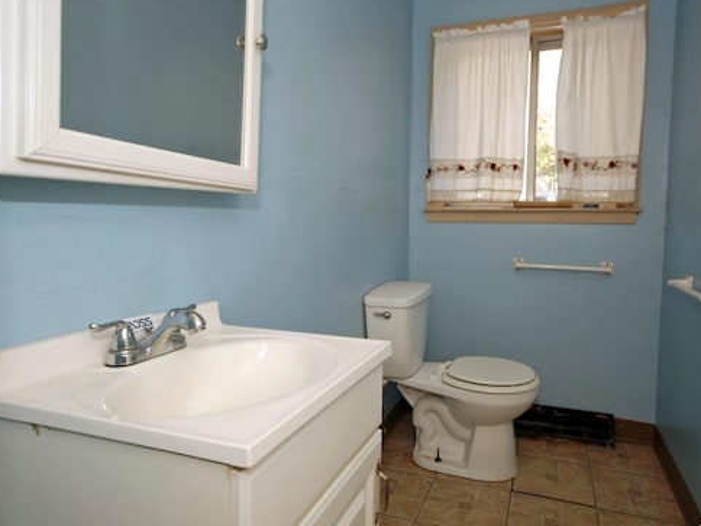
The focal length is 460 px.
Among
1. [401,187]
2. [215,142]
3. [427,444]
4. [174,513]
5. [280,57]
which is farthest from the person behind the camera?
[401,187]

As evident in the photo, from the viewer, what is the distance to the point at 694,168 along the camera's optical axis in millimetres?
1680

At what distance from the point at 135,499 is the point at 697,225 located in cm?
190

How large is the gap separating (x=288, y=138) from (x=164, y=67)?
51 cm

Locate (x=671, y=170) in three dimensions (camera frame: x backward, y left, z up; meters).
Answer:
(-2.01, -1.47, 0.42)

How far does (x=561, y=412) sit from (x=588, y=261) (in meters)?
0.79

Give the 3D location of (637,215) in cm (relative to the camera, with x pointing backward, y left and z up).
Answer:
(-211, -137, 23)

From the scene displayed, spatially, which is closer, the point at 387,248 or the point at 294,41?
the point at 294,41

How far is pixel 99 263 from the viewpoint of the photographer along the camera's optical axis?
882 mm

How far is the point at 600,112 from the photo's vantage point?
213cm

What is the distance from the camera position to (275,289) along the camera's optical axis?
1.41m

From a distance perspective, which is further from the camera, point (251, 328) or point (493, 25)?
point (493, 25)

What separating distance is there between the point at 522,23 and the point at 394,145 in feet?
2.88

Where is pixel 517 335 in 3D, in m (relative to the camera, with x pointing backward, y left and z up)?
(-2.37, -0.88, -0.38)

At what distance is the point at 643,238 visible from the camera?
2110 mm

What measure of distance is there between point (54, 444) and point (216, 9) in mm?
911

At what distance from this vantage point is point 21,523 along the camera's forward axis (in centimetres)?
72

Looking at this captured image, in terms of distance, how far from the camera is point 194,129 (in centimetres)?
103

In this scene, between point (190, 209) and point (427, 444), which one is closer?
point (190, 209)

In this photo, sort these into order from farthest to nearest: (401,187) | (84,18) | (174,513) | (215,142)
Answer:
(401,187)
(215,142)
(84,18)
(174,513)

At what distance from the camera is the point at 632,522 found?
163 centimetres

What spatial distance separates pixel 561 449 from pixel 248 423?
2.04 m

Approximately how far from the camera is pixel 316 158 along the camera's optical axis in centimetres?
159
